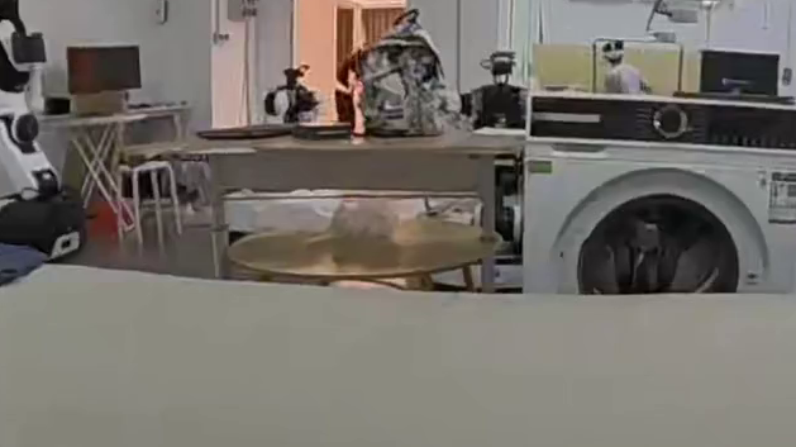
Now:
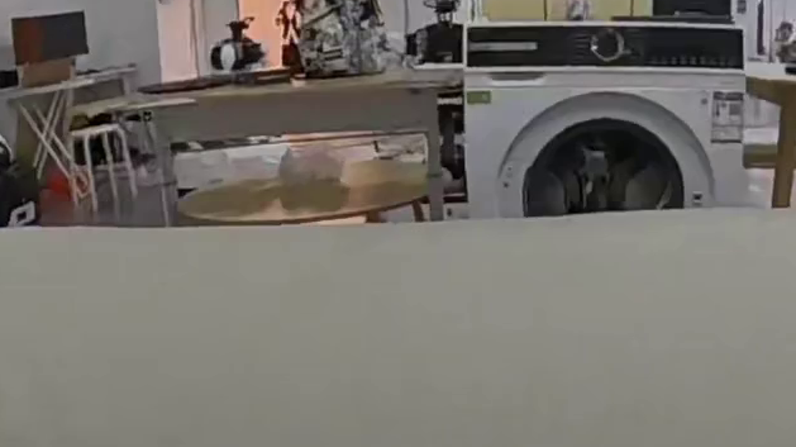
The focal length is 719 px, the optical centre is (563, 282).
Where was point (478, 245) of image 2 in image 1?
[543, 320]
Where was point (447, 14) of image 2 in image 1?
[502, 76]
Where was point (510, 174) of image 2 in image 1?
[567, 244]
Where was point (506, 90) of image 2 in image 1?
[568, 161]
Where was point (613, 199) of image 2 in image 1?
[664, 271]
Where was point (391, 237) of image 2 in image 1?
[453, 307]
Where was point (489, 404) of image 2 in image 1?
out of view
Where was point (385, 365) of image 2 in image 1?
out of view
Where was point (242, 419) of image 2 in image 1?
out of view
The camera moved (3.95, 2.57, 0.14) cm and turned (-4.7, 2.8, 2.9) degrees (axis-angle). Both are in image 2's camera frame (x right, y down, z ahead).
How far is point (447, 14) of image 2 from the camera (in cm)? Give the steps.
Match in image 1: (502, 76)
Lens distortion: too large to triangulate
Depth by eye ~ 276.8 cm
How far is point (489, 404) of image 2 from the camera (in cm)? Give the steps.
Match in image 1: out of view, so can't triangulate
Depth by eye ~ 51.8 cm
